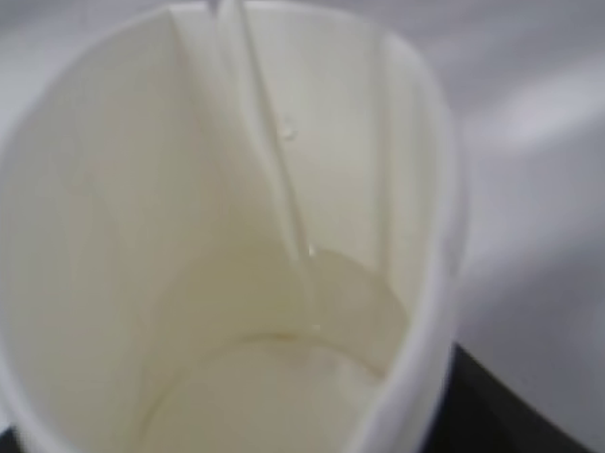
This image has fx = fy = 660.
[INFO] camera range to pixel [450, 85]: 26 cm
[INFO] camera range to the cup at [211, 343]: 18 cm
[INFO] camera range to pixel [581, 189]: 21 cm
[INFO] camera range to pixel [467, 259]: 20 cm
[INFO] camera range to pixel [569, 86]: 24 cm
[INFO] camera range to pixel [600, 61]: 24 cm
